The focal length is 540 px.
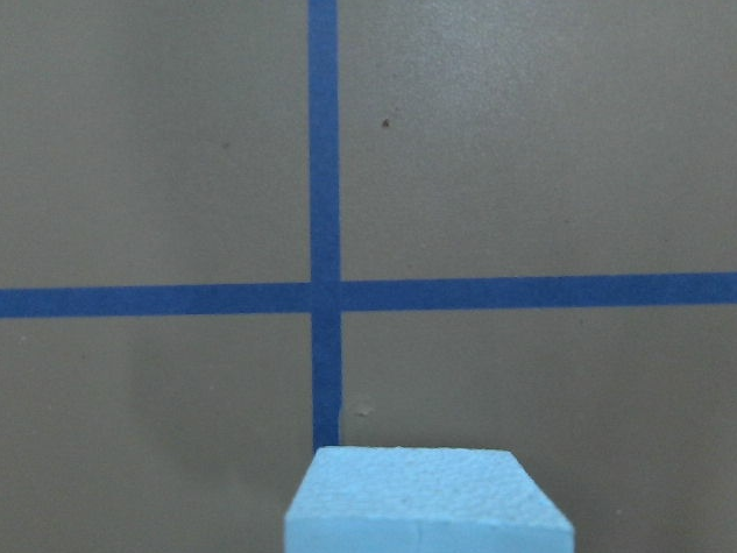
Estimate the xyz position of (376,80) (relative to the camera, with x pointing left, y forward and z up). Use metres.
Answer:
(-0.003, 0.181, 0.066)

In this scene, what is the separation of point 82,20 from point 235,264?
0.340 ft

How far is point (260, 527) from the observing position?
177mm

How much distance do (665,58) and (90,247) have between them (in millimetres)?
203

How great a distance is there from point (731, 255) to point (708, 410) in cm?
5.0

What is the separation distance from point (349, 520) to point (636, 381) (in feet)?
0.360

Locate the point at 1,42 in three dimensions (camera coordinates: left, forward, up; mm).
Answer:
(131, 190, 84)

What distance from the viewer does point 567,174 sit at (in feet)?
0.577

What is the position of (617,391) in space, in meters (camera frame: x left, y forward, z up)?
(-0.080, 0.172, -0.037)

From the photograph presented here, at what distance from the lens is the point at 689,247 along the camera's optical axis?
0.565ft

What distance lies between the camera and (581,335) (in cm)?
17.3

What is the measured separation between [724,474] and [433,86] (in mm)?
156

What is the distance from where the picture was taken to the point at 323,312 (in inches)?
7.04

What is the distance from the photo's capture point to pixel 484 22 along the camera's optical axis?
180 mm

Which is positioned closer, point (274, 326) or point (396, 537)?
point (396, 537)

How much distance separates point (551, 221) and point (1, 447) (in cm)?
20.1

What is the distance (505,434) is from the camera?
17.4 centimetres

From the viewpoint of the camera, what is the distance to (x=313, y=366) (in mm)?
178

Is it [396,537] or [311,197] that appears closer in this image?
[396,537]

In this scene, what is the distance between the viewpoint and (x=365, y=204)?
18.0 centimetres

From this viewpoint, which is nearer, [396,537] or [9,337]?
[396,537]
